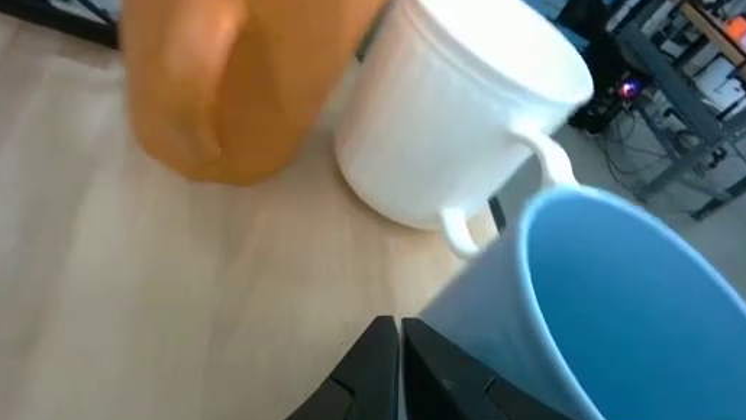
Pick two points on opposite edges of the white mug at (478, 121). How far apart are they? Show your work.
Physical size ≈ 9.0 cm
Endpoints: (366, 61), (571, 171)
Size in the image = √((571 - 366)² + (171 - 61)²) = 233 px
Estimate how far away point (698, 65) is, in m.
3.284
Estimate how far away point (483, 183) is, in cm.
19.5
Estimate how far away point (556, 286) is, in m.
0.149
